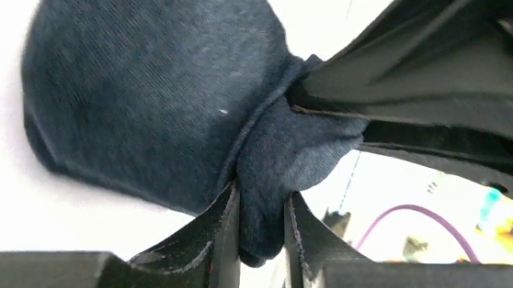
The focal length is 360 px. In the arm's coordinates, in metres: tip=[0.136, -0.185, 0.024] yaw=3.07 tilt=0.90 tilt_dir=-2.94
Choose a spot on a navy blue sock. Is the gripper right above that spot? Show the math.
Navy blue sock: pixel (143, 63)
Spot straight below the gripper: (226, 166)
Gap right in the image ~ -0.029 m
Gap up in the image ~ 0.061 m
Image right, in the arm's axes = (cos(yaw), sin(yaw)) = (cos(3.07), sin(3.07)) = (-0.997, 0.072)
Image up, in the arm's axes = (-sin(yaw), cos(yaw)) = (-0.072, -0.997)
Move = gap right * image right + gap up * image up = -0.029 * (-0.997, 0.072) + 0.061 * (-0.072, -0.997) = (0.025, -0.063) m
Goal = tip + move = (0.136, -0.185) + (0.025, -0.063) = (0.161, -0.248) m
Length of the move = sqrt(0.025**2 + (-0.063)**2) = 0.068 m
Lined up (within 0.02 m)? 0.068 >= 0.02, so no
